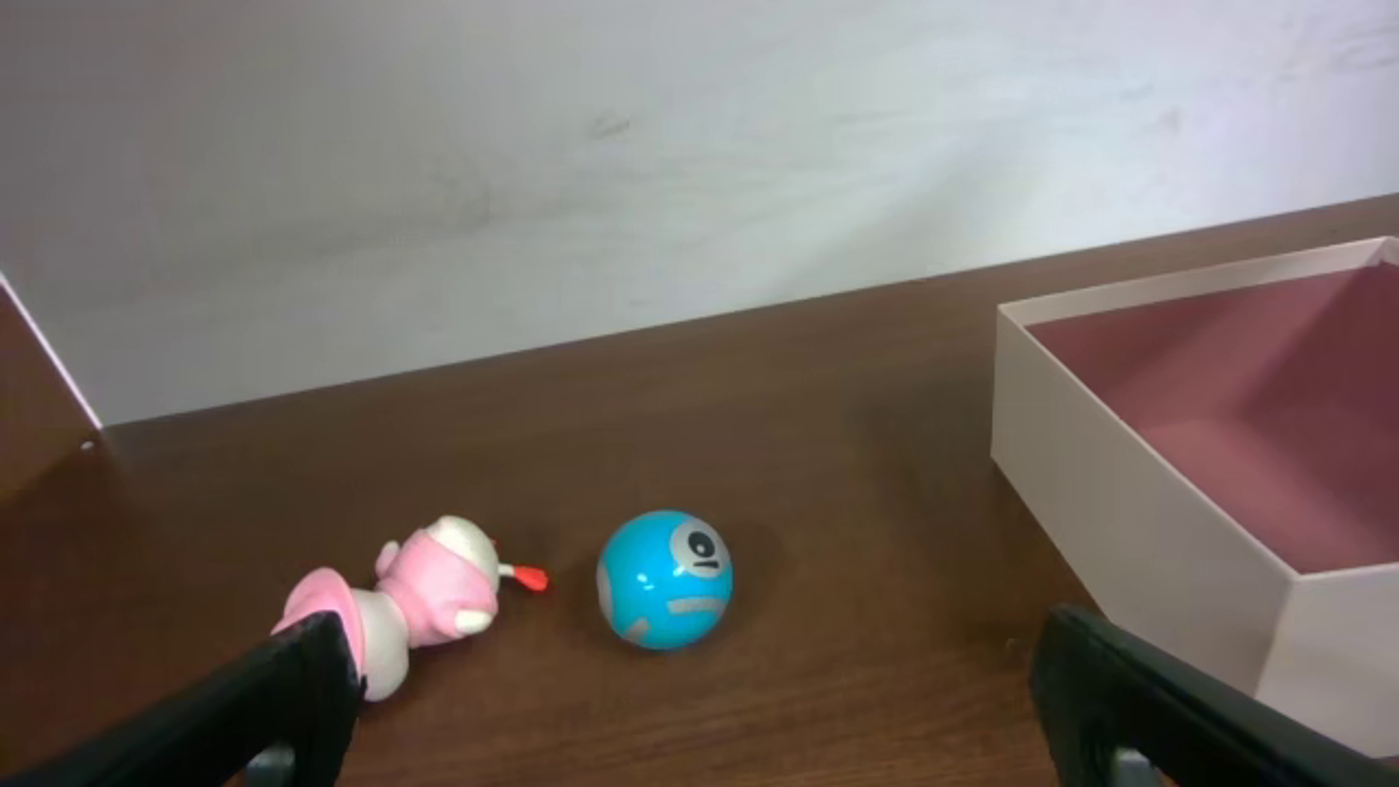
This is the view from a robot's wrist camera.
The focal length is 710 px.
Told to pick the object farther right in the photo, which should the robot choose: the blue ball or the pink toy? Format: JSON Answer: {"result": "the blue ball"}
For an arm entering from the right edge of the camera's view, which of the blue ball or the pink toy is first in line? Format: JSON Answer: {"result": "the blue ball"}
